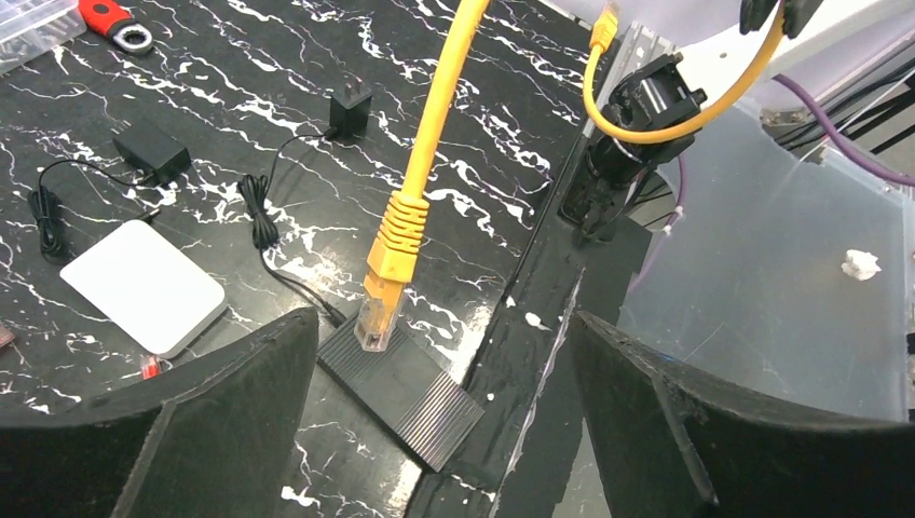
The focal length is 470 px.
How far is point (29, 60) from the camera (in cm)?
43.2
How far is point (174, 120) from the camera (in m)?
0.448
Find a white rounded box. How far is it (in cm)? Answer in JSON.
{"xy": [140, 286], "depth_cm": 36.3}
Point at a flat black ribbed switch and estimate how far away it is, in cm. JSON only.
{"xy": [408, 387], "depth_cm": 38.6}
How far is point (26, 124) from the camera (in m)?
0.409
